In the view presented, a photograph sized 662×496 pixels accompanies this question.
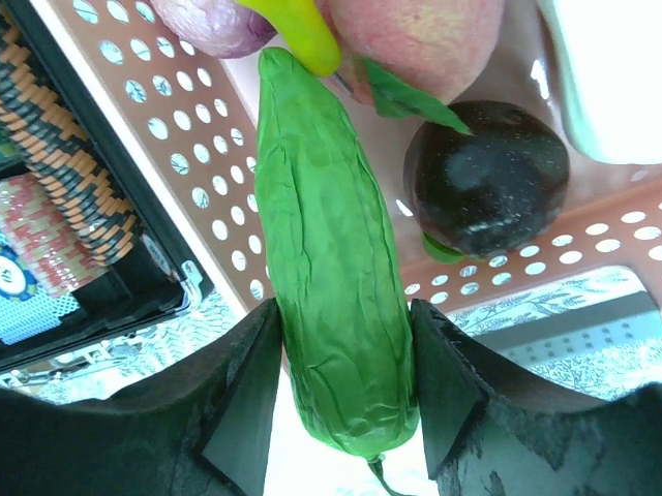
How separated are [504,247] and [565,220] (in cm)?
4.0

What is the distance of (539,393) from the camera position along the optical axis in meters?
0.069

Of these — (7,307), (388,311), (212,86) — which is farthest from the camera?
(7,307)

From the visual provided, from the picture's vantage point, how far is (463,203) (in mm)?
165

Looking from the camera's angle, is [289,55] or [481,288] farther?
[481,288]

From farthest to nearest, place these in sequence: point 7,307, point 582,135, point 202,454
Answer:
point 7,307 > point 582,135 > point 202,454

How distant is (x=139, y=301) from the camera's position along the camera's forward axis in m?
0.270

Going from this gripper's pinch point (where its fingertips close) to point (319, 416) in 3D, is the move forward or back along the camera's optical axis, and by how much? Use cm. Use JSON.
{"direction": "back", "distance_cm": 2.3}

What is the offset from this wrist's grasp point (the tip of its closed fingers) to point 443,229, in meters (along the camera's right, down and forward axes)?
(0.039, -0.027, 0.028)

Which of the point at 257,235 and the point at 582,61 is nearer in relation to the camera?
the point at 582,61

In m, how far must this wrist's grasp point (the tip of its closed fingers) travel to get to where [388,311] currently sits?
0.027

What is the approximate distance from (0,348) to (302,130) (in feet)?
1.063

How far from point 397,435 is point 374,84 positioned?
0.367ft

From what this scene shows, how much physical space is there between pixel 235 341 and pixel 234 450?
0.027 meters

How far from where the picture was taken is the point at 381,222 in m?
0.128

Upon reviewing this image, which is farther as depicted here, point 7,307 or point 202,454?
point 7,307

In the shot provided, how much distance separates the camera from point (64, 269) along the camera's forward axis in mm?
256

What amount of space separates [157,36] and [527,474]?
0.653 feet

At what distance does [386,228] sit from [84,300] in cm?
24.4

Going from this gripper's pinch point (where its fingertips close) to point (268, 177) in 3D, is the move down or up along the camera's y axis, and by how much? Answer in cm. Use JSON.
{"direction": "up", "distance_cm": 4.0}

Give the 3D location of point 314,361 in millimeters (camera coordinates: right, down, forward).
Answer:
(-4, 32, 125)

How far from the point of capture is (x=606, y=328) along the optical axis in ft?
0.474

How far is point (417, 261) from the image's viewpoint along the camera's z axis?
238 mm

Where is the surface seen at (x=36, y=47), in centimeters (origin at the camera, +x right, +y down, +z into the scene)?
(-13.5, -9.2, 21.0)

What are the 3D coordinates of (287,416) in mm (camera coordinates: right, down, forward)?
(-32, 123, 325)

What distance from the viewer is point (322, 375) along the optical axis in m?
0.125

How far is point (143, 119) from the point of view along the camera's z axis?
166 millimetres
